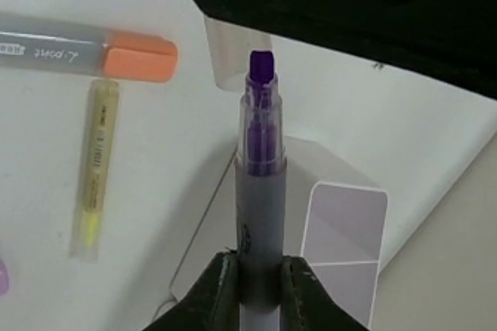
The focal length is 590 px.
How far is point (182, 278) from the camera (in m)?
0.43
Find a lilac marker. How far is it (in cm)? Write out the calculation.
Position in the image: (261, 158)
Opposite edges: (237, 211), (285, 212)
Apparent size = √((285 - 237)² + (212 - 211)²) = 48 px
True size ≈ 1.0 cm
Depth = focal length · true size / apparent size = 590 · 1.0 / 48 = 12.3 cm
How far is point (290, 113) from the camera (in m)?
0.41
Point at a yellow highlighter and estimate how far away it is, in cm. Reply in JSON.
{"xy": [104, 98], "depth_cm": 30.4}
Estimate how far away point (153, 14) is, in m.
0.30
